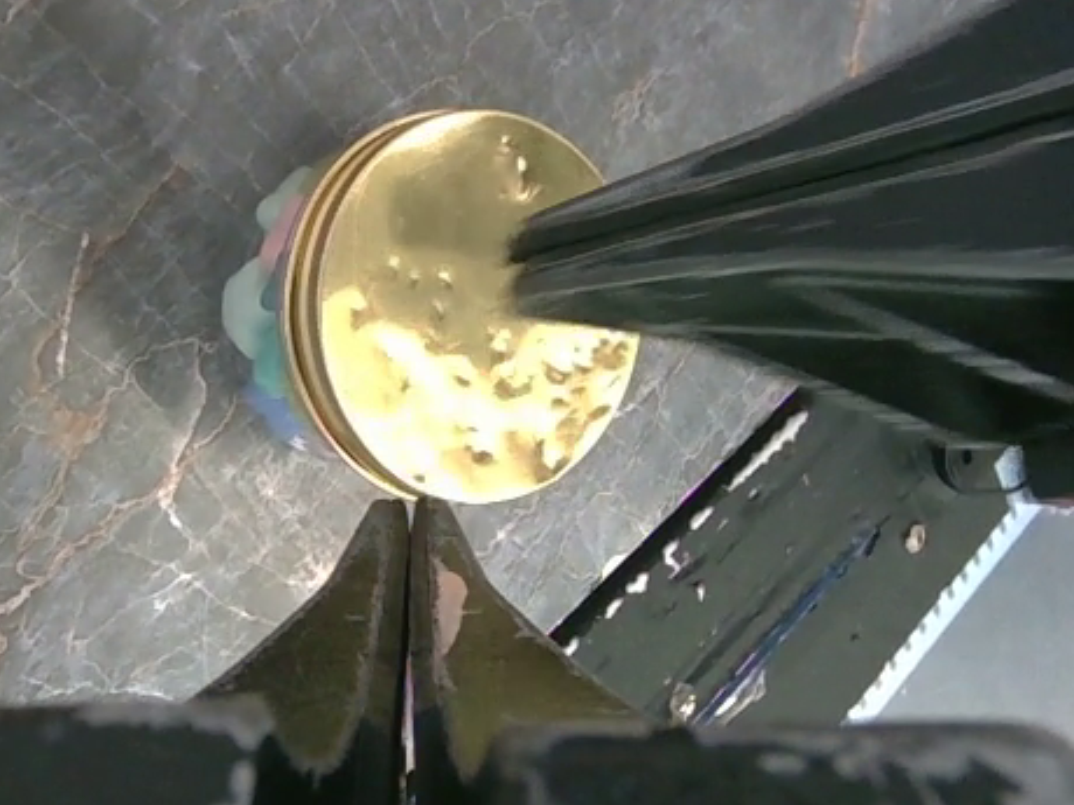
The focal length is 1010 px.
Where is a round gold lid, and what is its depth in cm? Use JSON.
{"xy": [470, 393], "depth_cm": 20.9}
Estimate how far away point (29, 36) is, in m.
0.22
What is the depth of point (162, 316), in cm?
24.1
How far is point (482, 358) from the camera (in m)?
0.21
